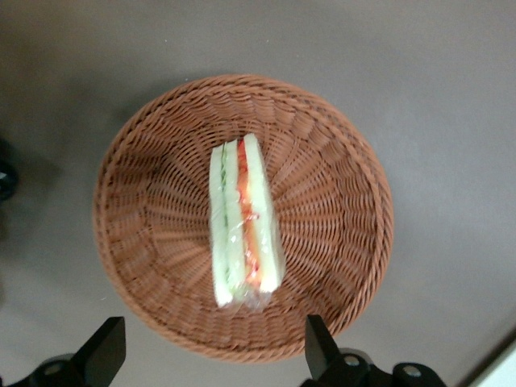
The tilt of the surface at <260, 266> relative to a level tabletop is 43°.
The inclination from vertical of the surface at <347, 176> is 26°.
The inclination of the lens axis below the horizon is 76°.
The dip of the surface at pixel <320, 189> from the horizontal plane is 7°.
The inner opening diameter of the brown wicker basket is 0.274 m.
